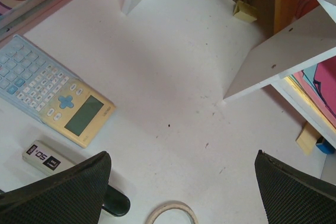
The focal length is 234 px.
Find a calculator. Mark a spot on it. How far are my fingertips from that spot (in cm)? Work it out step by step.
Where the fingertips would meet: at (182, 156), depth: about 14.9 cm
Calculator: at (55, 96), depth: about 31.6 cm
Ahead = object depth - fingertip depth = 31.6 - 14.9 = 16.7 cm
Right of the fingertips: about -17.6 cm
Down from the fingertips: about -6.2 cm
Distance = sqrt(ahead^2 + right^2 + down^2) = sqrt(16.7^2 + (-17.6)^2 + (-6.2)^2) = 25.0 cm
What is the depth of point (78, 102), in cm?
32.8
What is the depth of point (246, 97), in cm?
49.5
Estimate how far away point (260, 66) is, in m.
0.41
